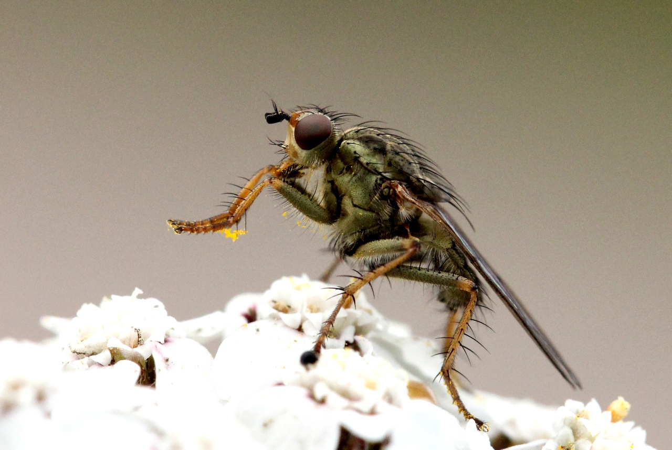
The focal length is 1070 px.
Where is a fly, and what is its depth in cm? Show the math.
Position in the image: (379, 223)
Edges: (265, 115), (578, 381)
Apparent size = √((578 − 265)² + (381 − 115)²) = 411 px
True size ≈ 1.0 cm
Distance = focal length × true size / apparent size = 1070 × 1.0 / 411 = 2.6 cm
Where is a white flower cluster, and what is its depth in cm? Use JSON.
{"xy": [309, 308], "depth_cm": 2.4}
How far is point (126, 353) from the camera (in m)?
0.021
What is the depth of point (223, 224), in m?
0.025
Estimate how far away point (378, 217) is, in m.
0.027
